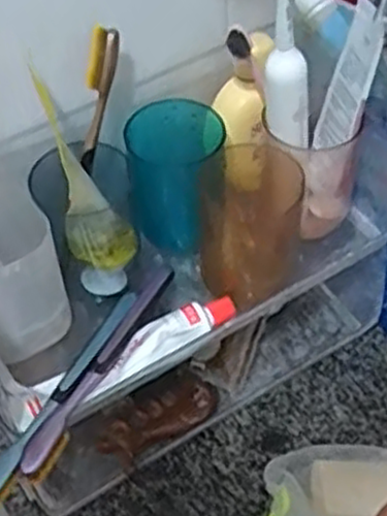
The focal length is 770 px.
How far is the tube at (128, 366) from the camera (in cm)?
52.0
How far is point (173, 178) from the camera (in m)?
0.53
